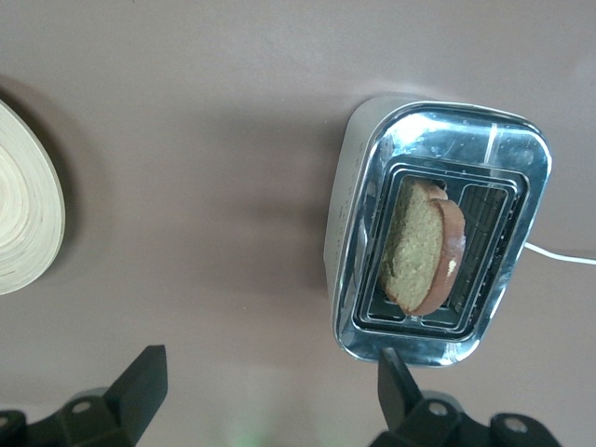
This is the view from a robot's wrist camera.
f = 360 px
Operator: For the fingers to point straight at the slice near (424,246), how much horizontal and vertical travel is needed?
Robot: 0.108 m right / 0.029 m up
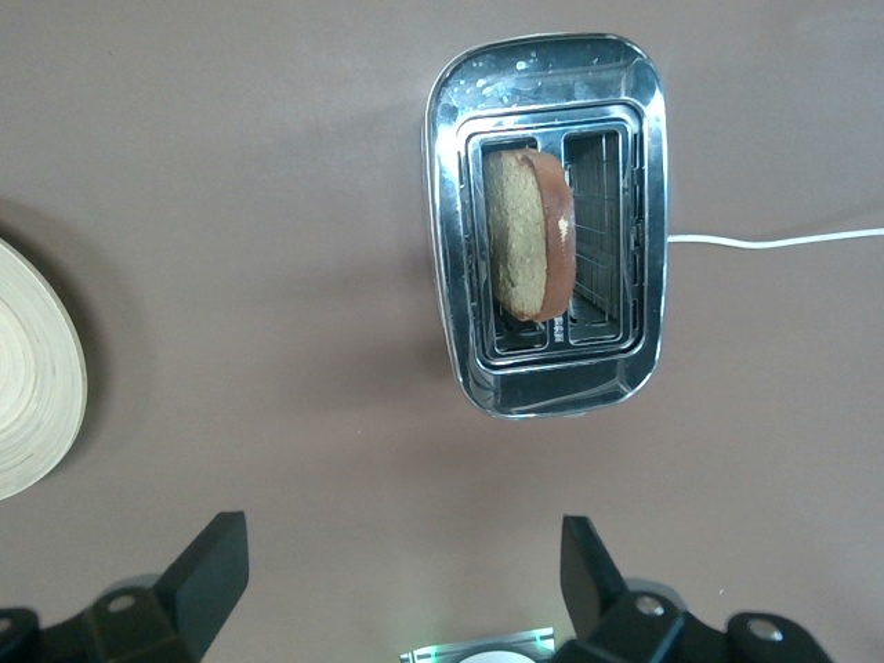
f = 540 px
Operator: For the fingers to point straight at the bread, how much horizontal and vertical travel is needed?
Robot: 0.061 m right / 0.100 m up
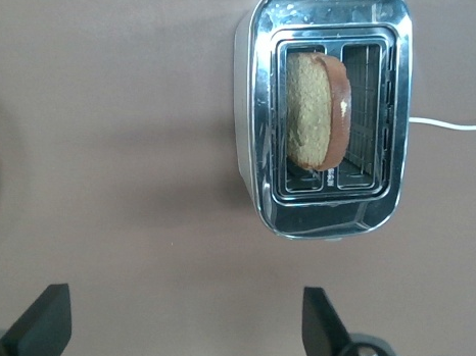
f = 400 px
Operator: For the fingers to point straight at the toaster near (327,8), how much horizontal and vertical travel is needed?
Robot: 0.111 m right / 0.165 m up
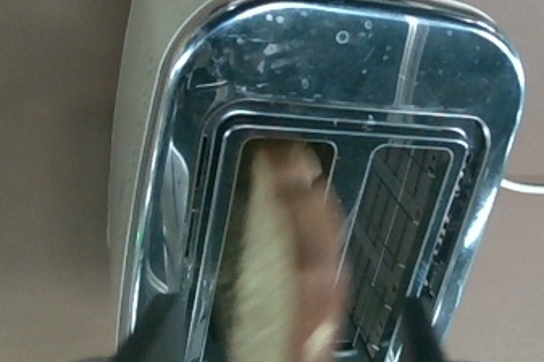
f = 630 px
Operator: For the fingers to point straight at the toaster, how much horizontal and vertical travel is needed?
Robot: 0.053 m right / 0.058 m up
